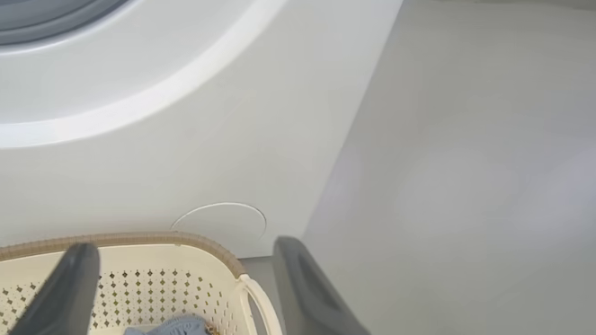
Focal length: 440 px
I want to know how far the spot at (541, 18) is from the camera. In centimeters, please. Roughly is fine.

About 119 cm.

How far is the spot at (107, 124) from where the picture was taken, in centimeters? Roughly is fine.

31 cm or so.

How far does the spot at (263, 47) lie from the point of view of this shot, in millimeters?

Its depth is about 305 mm.

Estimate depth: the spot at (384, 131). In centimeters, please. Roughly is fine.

Estimated at 74 cm.

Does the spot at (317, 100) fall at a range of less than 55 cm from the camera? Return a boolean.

true

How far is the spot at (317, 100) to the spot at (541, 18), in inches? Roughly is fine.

Around 41 in.

